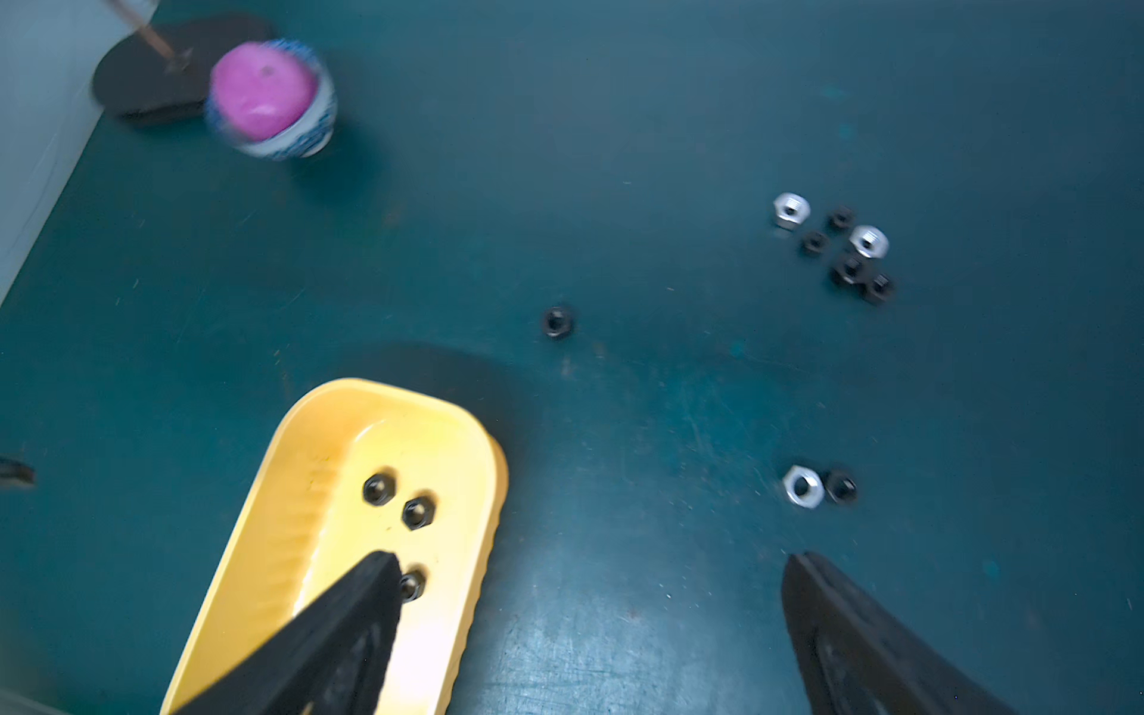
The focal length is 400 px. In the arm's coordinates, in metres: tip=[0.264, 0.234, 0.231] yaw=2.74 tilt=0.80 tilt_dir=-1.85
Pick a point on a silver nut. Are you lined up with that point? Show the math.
Silver nut: at (804, 482)
Going straight down, the gripper lands at: (613, 523)
Offset right in the image ≈ 0.141 m
Offset up in the image ≈ 0.028 m
Image right, in the arm's axes = (cos(yaw), sin(yaw)) = (cos(2.74), sin(2.74)) = (-0.920, 0.391)
Image up, in the arm's axes = (-sin(yaw), cos(yaw)) = (-0.391, -0.920)
Move = offset right × image right + offset up × image up = 0.141 × (-0.920, 0.391) + 0.028 × (-0.391, -0.920) = (-0.141, 0.029) m
Target = tip + move = (0.264, 0.234) + (-0.141, 0.029) = (0.123, 0.263) m
Length of the move = √((-0.141)² + 0.029²) = 0.144 m
Lined up (within 0.02 m)? 0.144 ≥ 0.02, so no
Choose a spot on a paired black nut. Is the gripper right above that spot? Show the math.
Paired black nut: at (557, 321)
Going straight down, the gripper lands at: (613, 523)
Offset right in the image ≈ -0.045 m
Offset up in the image ≈ 0.155 m
Image right, in the arm's axes = (cos(yaw), sin(yaw)) = (cos(2.74), sin(2.74)) = (-0.920, 0.391)
Image up, in the arm's axes = (-sin(yaw), cos(yaw)) = (-0.391, -0.920)
Move = offset right × image right + offset up × image up = -0.045 × (-0.920, 0.391) + 0.155 × (-0.391, -0.920) = (-0.019, -0.160) m
Target = tip + move = (0.264, 0.234) + (-0.019, -0.160) = (0.245, 0.074) m
Length of the move = √((-0.019)² + (-0.160)²) = 0.161 m
Lined up (within 0.02 m)? 0.161 ≥ 0.02, so no
